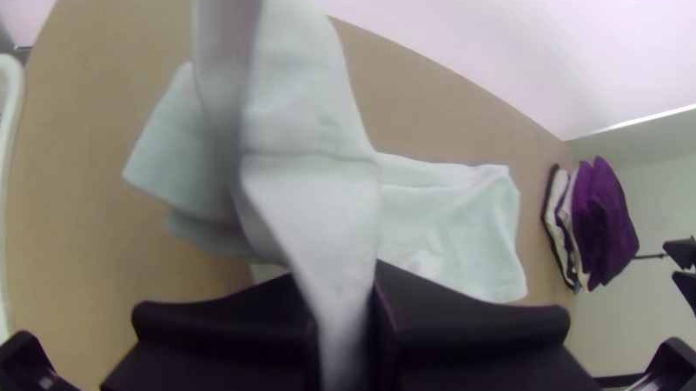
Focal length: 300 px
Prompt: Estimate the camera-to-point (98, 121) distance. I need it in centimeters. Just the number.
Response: 18.7

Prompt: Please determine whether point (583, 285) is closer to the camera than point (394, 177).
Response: Nope

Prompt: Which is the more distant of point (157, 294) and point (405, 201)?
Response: point (405, 201)

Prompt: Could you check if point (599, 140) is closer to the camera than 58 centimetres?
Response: Nope

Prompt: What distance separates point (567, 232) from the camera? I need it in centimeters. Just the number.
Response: 54.1

